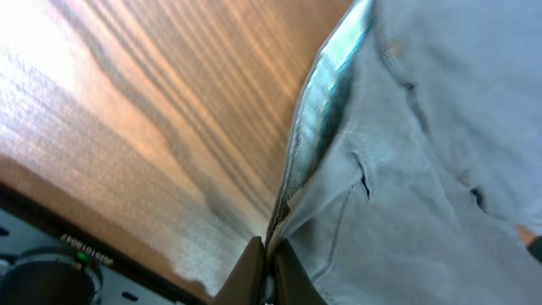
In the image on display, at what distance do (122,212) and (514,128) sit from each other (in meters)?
0.433

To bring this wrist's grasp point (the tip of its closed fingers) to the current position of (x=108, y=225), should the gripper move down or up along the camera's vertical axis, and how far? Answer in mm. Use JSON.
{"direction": "down", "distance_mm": 28}

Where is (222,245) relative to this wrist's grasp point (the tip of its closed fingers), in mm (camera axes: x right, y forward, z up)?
(-48, 179, -58)

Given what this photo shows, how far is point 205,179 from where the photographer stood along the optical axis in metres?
0.243

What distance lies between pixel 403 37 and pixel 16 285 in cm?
36.2

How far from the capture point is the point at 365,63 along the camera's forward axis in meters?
0.244

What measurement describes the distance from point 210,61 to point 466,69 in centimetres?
25.8

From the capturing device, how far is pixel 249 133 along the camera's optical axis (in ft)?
0.783

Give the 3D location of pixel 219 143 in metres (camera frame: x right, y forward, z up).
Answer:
(-0.044, 0.234, 0.008)

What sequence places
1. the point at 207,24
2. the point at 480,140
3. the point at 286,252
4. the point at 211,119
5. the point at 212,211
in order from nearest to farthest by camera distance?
the point at 286,252, the point at 207,24, the point at 211,119, the point at 212,211, the point at 480,140

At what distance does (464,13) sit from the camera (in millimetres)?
245

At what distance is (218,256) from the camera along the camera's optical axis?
278mm

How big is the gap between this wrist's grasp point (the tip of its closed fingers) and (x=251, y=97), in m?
0.155

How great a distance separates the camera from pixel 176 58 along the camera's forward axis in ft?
0.660

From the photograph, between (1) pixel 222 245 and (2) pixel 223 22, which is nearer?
(2) pixel 223 22

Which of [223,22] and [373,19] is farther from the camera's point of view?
[373,19]

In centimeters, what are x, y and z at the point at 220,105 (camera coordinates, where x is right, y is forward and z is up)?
(-4.1, 22.3, 3.9)

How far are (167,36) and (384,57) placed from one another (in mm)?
183

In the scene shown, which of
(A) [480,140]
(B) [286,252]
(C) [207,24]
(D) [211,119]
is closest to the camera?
(B) [286,252]

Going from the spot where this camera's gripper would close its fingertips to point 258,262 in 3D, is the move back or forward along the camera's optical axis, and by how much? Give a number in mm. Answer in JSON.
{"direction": "back", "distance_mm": 21}

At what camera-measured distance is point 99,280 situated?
20.9 centimetres

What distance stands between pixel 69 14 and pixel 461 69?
341 millimetres

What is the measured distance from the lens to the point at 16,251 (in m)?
0.191

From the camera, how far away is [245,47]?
0.212 metres

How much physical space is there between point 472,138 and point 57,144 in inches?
16.19

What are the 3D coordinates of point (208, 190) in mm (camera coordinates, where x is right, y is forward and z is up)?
(-57, 248, -33)

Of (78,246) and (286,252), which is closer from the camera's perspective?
(286,252)
